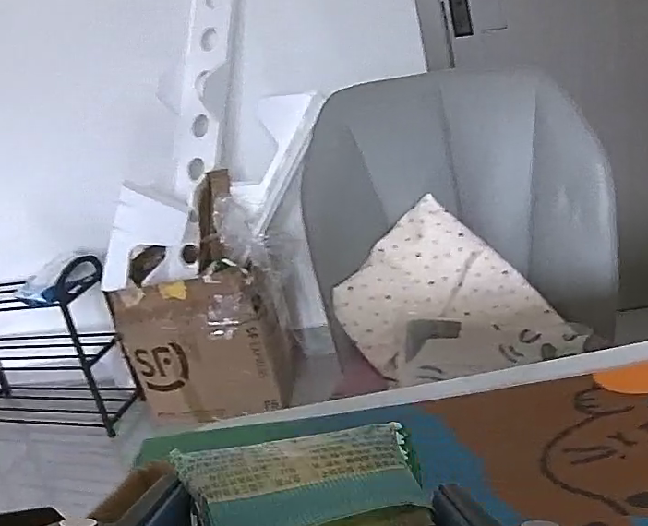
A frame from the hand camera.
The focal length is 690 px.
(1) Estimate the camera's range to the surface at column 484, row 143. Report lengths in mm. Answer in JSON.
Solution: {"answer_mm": 1029}
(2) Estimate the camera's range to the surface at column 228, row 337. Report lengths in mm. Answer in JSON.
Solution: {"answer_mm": 1727}
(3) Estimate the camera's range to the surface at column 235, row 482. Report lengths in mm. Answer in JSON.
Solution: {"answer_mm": 132}
